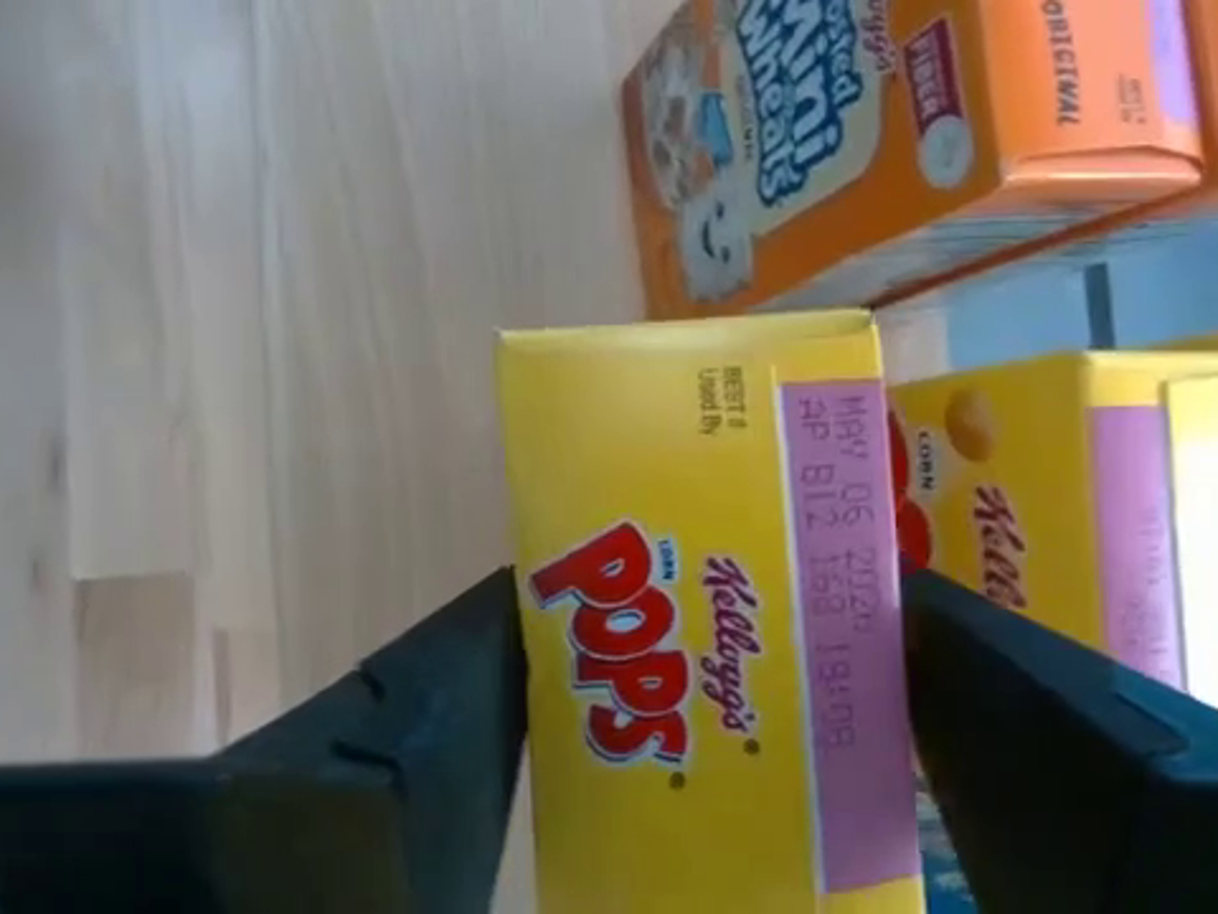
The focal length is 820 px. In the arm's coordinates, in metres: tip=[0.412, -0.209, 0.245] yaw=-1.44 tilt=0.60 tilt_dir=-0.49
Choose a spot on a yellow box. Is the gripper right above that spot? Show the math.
Yellow box: pixel (694, 633)
Going straight down, the gripper lands at: (724, 598)
Offset right in the picture: about -0.014 m
Offset up in the picture: about -0.003 m
Picture right, in the arm's axes = (cos(yaw), sin(yaw)) = (cos(-1.44), sin(-1.44)) = (0.130, -0.991)
Picture up, in the arm's axes = (-sin(yaw), cos(yaw)) = (0.991, 0.130)
Move = offset right * picture right + offset up * picture up = -0.014 * (0.130, -0.991) + (-0.003) * (0.991, 0.130) = (-0.005, 0.013) m
Target = tip + move = (0.412, -0.209) + (-0.005, 0.013) = (0.407, -0.196) m
Length of the move = sqrt((-0.005)^2 + 0.013^2) = 0.014 m
Lined up (within 0.02 m)? 0.014 < 0.02, so yes
